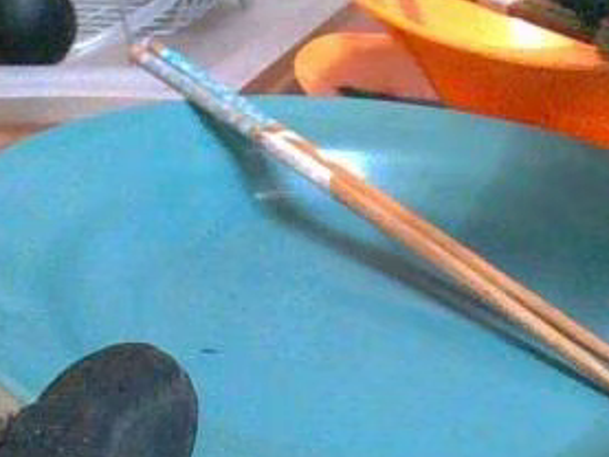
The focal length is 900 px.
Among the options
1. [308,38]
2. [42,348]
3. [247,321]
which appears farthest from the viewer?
[308,38]

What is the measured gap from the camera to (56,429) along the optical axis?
0.257 feet

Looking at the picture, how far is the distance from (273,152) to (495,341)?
10.1 cm

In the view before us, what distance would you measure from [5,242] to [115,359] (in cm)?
14.7

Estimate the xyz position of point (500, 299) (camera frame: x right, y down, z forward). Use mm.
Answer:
(53, 20, 243)

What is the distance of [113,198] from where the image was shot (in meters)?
0.278

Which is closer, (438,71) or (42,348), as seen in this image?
(42,348)

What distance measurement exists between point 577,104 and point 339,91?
0.112 meters

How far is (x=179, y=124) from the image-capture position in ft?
1.035

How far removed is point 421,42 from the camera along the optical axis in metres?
0.348

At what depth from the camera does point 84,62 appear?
43.8 centimetres

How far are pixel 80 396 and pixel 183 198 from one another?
0.212 m

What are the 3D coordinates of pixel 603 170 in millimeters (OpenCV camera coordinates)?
(97, -19, 293)

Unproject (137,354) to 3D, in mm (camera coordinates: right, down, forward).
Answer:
(-19, 14, 99)

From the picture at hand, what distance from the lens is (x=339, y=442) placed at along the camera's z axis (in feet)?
0.645

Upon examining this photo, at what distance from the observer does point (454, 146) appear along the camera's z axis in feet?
1.036

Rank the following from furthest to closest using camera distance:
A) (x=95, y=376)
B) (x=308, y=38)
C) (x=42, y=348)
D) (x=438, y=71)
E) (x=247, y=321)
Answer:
(x=308, y=38) > (x=438, y=71) > (x=247, y=321) > (x=42, y=348) > (x=95, y=376)

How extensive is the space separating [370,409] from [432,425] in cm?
1.5

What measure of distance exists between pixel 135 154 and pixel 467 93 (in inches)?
5.38

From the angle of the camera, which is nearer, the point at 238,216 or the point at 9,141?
the point at 238,216

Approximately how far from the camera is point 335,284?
0.264 m

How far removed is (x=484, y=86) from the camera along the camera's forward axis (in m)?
0.347

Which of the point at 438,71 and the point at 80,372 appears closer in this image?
the point at 80,372
